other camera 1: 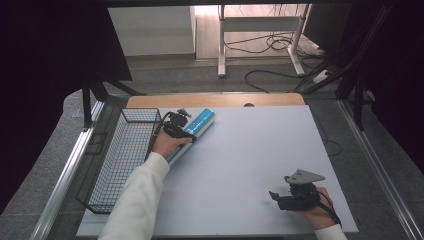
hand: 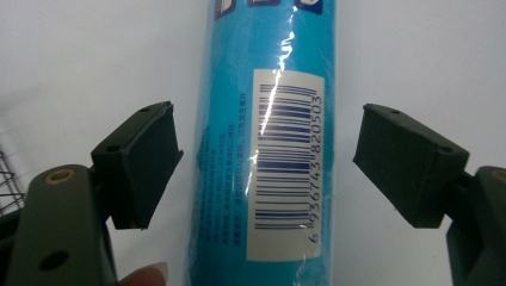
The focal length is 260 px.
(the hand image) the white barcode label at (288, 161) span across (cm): 2.3
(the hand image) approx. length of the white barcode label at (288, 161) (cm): 5.8
